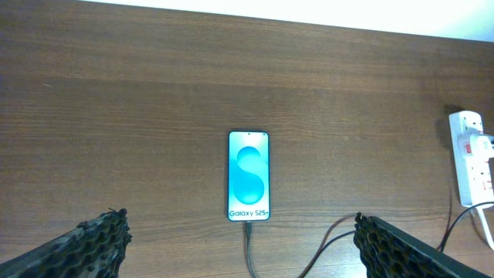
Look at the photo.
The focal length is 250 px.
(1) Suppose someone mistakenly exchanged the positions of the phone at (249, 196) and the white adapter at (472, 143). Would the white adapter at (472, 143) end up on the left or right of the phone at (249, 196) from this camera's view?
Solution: left
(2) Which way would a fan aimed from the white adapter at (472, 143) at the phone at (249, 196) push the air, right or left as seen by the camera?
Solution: left
